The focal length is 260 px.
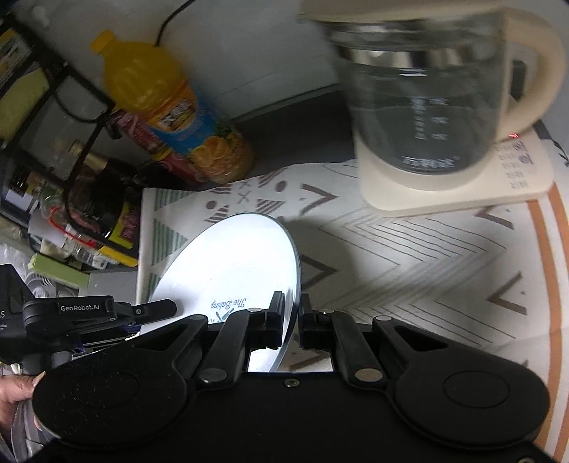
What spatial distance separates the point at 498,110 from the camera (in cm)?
13.5

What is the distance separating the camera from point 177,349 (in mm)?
64

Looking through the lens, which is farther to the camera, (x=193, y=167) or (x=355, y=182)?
(x=193, y=167)

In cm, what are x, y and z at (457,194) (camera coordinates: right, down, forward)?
(14.9, -3.6, 20.3)

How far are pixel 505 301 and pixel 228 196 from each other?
350 millimetres

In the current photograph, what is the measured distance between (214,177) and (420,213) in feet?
0.884

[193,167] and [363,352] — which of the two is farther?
[193,167]

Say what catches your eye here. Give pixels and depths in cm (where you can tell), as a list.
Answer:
- glass kettle (423,107)
- patterned mat (409,249): 22.6 cm
- white plate (231,271): 19.6 cm

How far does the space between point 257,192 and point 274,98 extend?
136mm

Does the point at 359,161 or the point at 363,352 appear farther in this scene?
the point at 359,161

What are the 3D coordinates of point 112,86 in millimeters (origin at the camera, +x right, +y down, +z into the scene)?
(-196, -163, 206)

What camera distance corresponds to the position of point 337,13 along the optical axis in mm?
107

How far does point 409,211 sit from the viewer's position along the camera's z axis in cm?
22.6

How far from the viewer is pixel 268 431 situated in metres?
0.040

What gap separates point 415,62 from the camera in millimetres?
112

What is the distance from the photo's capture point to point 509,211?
0.191 m

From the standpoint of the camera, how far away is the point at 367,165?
0.839ft

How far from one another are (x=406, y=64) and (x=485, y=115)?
7.2cm
